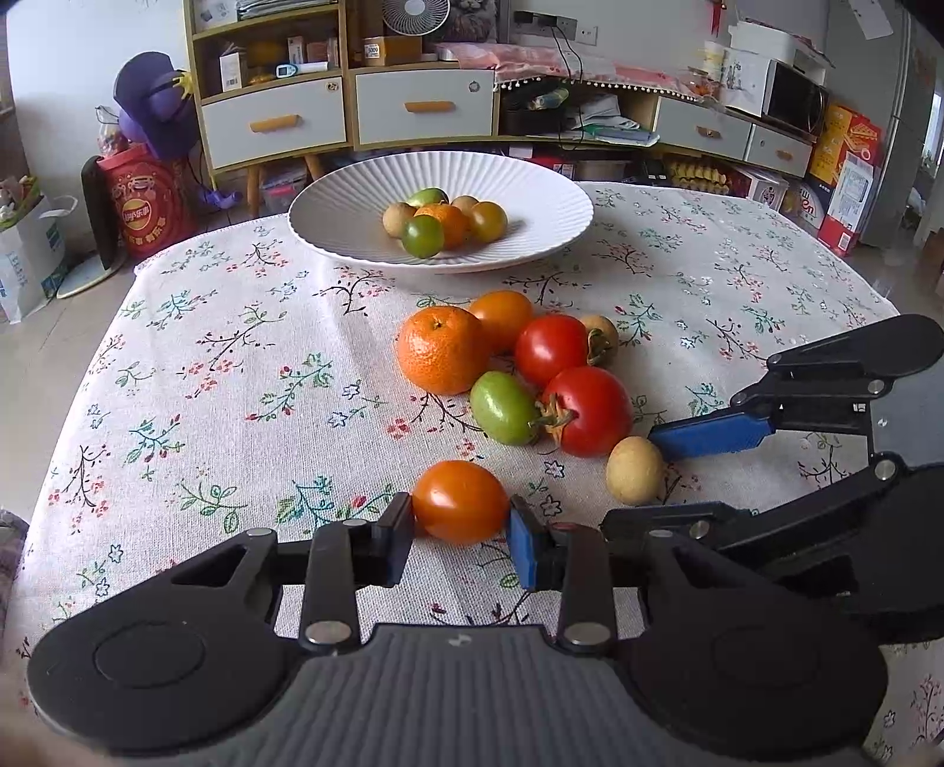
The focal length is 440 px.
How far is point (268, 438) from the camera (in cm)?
18.8
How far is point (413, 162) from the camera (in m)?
0.336
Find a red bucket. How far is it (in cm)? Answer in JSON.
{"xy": [146, 187], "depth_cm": 85.0}
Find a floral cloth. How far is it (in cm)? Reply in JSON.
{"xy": [243, 392], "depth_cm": 20.7}
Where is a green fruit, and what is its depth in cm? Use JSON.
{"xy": [502, 406], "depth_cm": 17.6}
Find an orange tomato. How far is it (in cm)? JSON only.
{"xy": [460, 504], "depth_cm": 14.4}
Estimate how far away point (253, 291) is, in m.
0.269
